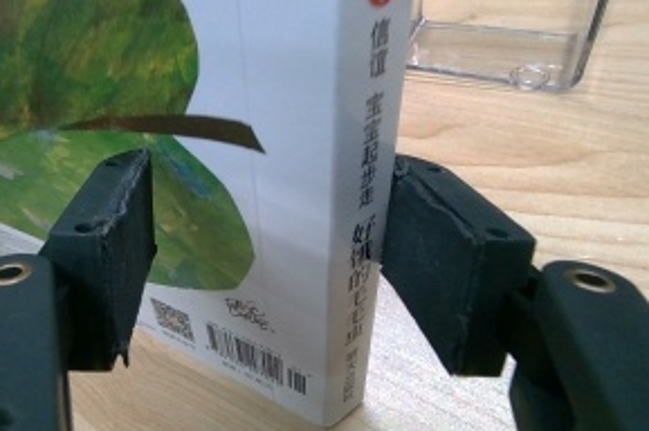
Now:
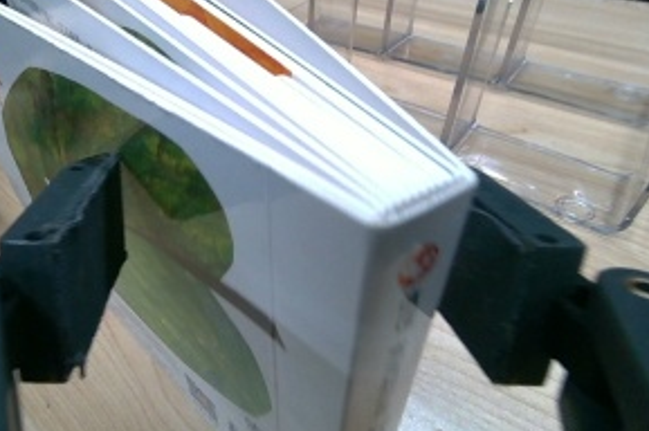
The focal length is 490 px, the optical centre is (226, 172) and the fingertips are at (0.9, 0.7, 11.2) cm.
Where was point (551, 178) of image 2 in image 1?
[505, 54]
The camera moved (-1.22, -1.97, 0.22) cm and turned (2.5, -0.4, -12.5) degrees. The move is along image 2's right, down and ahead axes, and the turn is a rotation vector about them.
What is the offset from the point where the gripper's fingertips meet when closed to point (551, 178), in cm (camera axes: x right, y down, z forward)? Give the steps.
Match in image 1: (505, 54)
Lens distortion: small
Corrected for the turn = (505, 54) rotated by (-2.5, 0.4, 12.5) degrees = (524, 139)
Parallax in y = 139 - 178 = -39 px
Pixels from centre = 139 - 172 = -33 px
Depth = (focal length × move down - pixels from centre × move ahead) / parallax = (490 × (-1.97) - (-33) × 0.22) / (-39) = (-965.3 - (-7.26)) / (-39) = -958.04 / (-39) = 24.6 cm
Right of the camera ≈ 16.5 cm
Down from the camera ≈ 0.3 cm
From the fingertips = (right, down, depth) - fingertips = (16.5, 0.3, 24.6) - (0.9, 0.7, 11.2) = (15.6, -0.4, 13.4) cm
Is that point where the fingertips would close? no
